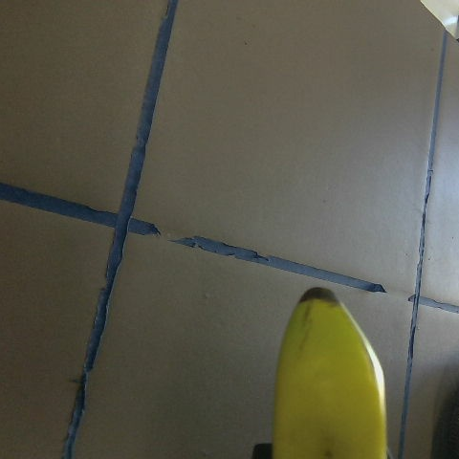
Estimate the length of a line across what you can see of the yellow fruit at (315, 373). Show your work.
Actual size ≈ 3.1 cm
Opposite edges: (277, 373), (382, 373)
Apparent size = 382 − 277 = 105 px
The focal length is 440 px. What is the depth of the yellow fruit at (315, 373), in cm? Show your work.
Depth = focal length × actual size ÷ apparent size = 440 × 3.1 ÷ 105 = 13.0 cm
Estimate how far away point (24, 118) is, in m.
0.278
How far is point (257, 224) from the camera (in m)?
0.403
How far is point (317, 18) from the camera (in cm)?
46.7
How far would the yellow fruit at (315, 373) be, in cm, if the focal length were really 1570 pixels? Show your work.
Depth = focal length × actual size ÷ apparent size = 1570 × 3.1 ÷ 105 = 46.4 cm
